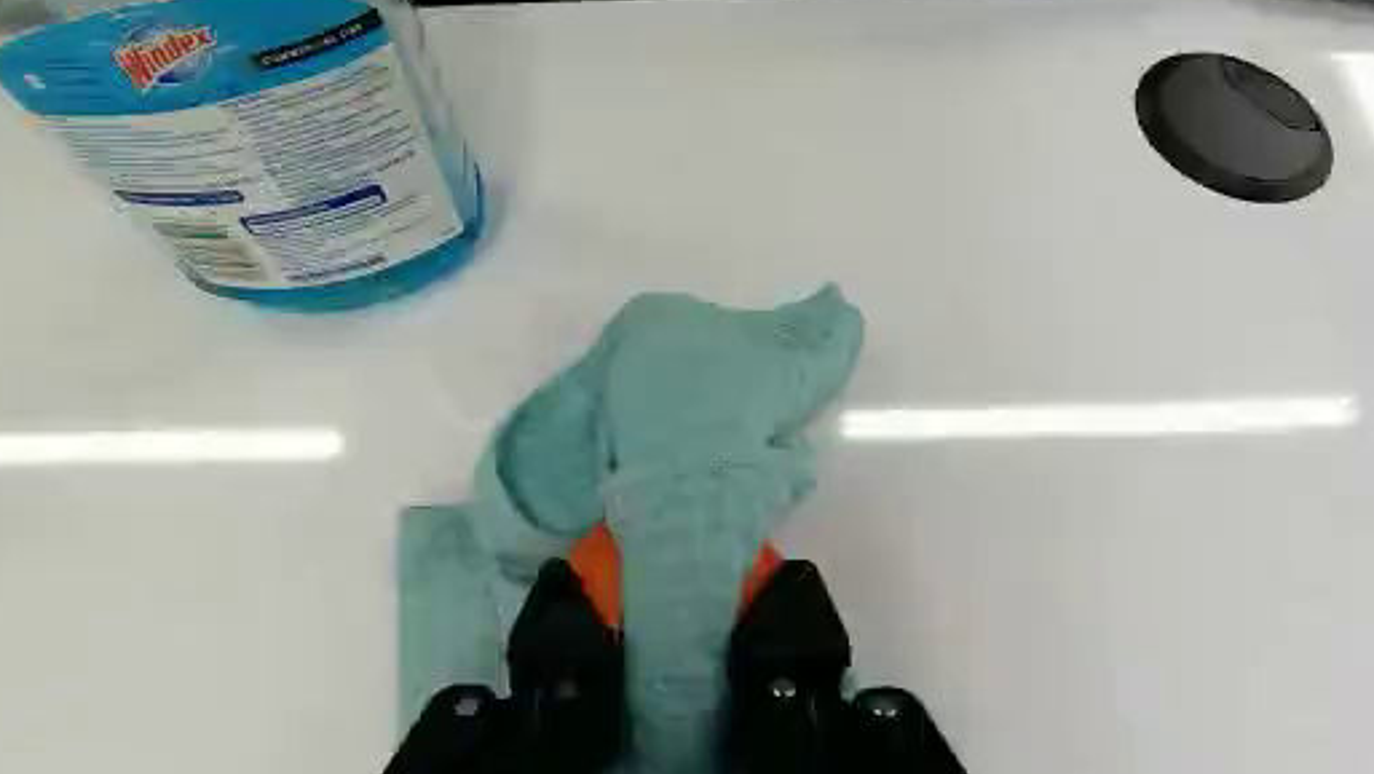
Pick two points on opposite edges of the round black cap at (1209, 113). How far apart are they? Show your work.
Actual size ≈ 9.1 cm
Endpoints: (1142, 76), (1327, 179)
Apparent size = √((1327 − 1142)² + (179 − 76)²) = 212 px
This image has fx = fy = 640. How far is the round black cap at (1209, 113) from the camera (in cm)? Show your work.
Distance = focal length × actual size / apparent size = 640 × 9.1 / 212 = 27.5 cm
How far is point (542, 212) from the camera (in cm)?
26.5
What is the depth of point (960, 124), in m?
0.287
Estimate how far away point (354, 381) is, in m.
0.234
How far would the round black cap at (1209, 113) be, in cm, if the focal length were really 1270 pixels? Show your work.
Distance = focal length × actual size / apparent size = 1270 × 9.1 / 212 = 54.5 cm
